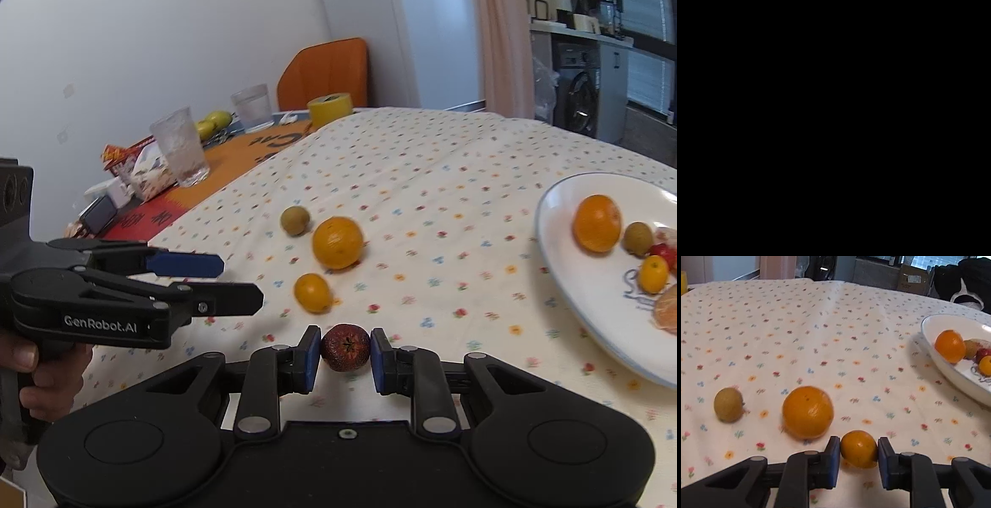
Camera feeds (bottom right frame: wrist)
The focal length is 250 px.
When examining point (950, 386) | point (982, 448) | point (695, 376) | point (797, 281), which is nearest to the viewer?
point (982, 448)

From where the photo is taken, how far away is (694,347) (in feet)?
0.853

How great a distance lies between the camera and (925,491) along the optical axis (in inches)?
2.69

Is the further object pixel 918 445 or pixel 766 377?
pixel 766 377

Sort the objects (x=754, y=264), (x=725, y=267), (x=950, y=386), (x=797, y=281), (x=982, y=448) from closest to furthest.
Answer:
(x=982, y=448)
(x=950, y=386)
(x=797, y=281)
(x=725, y=267)
(x=754, y=264)

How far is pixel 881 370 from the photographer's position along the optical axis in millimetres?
267

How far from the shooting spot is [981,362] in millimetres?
277

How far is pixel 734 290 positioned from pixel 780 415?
0.333 m

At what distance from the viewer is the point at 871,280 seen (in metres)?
2.648

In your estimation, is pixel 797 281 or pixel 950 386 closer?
pixel 950 386

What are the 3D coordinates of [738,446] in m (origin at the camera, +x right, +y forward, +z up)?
(-0.075, 0.172, -0.048)

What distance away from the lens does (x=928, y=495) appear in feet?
0.217

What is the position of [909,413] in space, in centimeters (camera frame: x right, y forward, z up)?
(6.8, 22.1, -2.9)

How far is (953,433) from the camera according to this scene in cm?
20.5

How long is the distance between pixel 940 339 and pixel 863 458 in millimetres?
202

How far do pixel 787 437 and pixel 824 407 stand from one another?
4.0cm

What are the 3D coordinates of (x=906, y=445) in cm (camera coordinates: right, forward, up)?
(5.7, 19.1, -5.2)

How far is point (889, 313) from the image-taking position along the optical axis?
1.317 feet

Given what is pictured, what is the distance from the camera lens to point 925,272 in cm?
225.8

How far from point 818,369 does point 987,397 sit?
17.6cm

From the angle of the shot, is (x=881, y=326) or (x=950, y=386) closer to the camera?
(x=950, y=386)

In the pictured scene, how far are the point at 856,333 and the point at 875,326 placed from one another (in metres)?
0.036

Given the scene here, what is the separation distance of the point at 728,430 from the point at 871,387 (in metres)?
0.141
